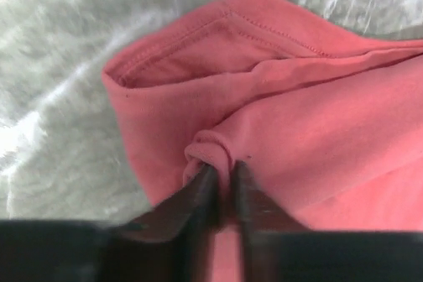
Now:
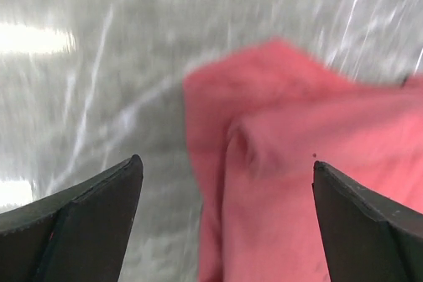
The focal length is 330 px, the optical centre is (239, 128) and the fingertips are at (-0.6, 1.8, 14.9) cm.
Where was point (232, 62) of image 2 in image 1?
[182, 32]
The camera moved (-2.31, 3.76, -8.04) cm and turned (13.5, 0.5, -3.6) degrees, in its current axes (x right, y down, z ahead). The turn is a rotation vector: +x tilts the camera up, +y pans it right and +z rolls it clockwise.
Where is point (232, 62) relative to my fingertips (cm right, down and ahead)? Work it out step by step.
In image 1: (182, 32)
Lens distortion: small
Without the rotation = (182, 32) rotated by (-13.5, -0.5, 3.6) degrees = (185, 109)
Shift in x = 185 - 232 = -47 px
Pixels from centre = 185 - 239 = -54 px
Depth = (focal length * move right - pixels from centre * move ahead) / shift = (330 * (-2.31) - (-54) * (-8.04)) / (-47) = (-762.3 - 434.16) / (-47) = -1196.46 / (-47) = 25.5 cm
Right of the camera = (x - centre x) * depth / focal length = (232 - 239) * 25.5 / 330 = -0.5 cm
Down from the camera = (y - centre y) * depth / focal length = (62 - 128) * 25.5 / 330 = -5.1 cm
From the fingertips = (right, down, depth) - fingertips = (-0.5, -5.1, 25.5) - (-0.6, 1.8, 14.9) = (0.1, -6.9, 10.6) cm
Between the fingers? no
